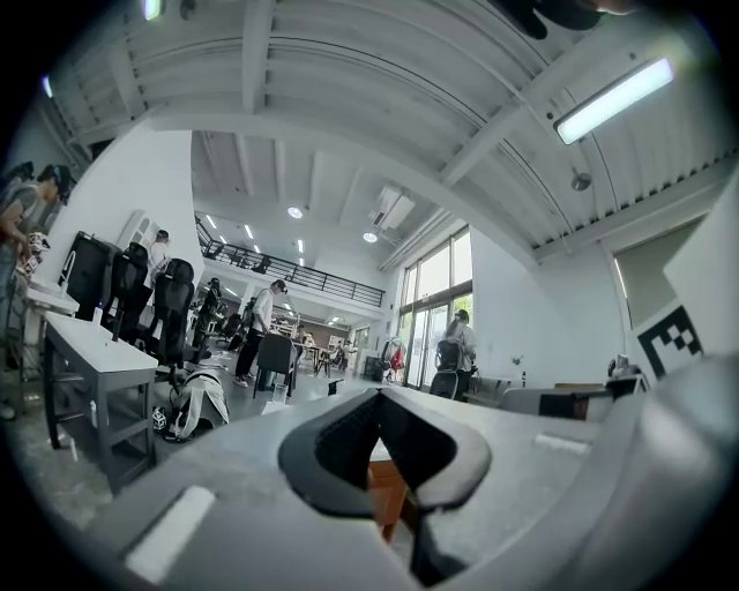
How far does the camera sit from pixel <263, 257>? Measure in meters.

6.245 m.

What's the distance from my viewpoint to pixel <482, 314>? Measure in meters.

Depth: 2.783 m.

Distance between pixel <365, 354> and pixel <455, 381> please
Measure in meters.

It's about 4.957 m.

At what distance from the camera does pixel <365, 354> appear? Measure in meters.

Depth: 6.447 m.

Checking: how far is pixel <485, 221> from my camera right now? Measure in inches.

Around 62.3 in.

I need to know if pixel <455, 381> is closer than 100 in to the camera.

Yes

